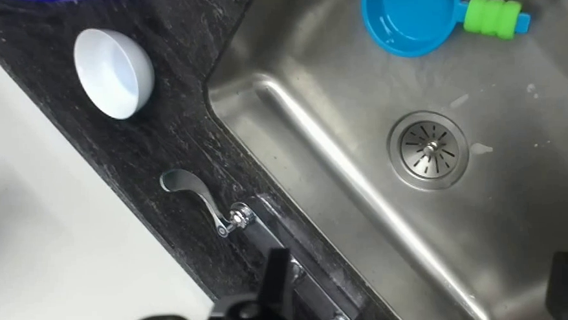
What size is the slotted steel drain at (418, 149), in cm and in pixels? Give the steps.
Physical span ≈ 11.1 cm
Endpoints: (389, 149), (467, 149)
Span in the image = 467 - 389 = 78 px
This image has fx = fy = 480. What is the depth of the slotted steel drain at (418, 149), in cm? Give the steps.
Depth = focal length * physical span / span in the image = 480 * 11.1 / 78 = 68.3 cm
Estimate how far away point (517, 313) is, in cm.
67.8
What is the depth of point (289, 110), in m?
0.72
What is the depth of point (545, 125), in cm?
56.6
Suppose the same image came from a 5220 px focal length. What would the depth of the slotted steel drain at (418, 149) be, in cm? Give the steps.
Depth = focal length * physical span / span in the image = 5220 * 11.1 / 78 = 742.8 cm
